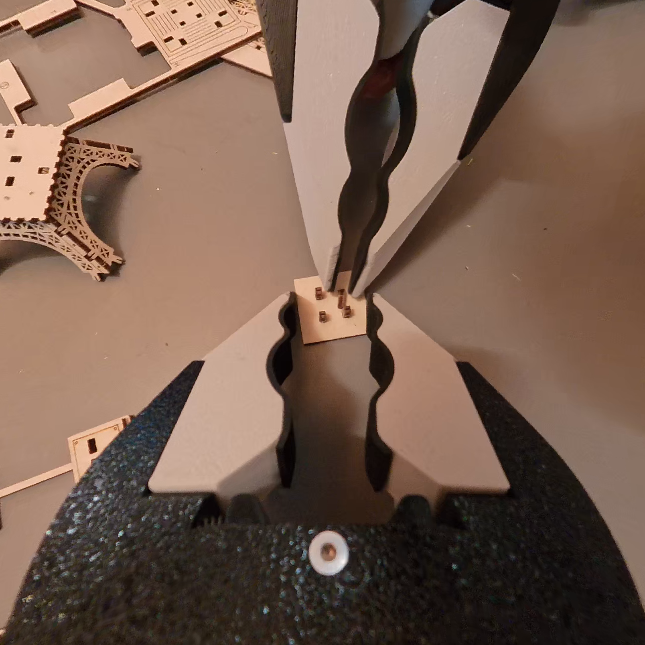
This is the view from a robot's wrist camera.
Q: Pick the farther one: the point at x=122, y=501 or the small square wooden plate at pixel x=334, y=326.
A: The small square wooden plate at pixel x=334, y=326 is the more distant one.
Q: How do the point at x=300, y=128 and the point at x=555, y=153 compare, which is closer to the camera?
A: That would be the point at x=300, y=128.
Q: Depth to the point at x=595, y=120, please.
A: 0.179 m.
Q: In this photo, does the point at x=203, y=394 lie less than 0.2 m from the point the shot was taken from?
A: Yes.
Q: Estimate the distance that separates the point at x=203, y=394 and the small square wooden plate at pixel x=334, y=326.
A: About 0.077 m.
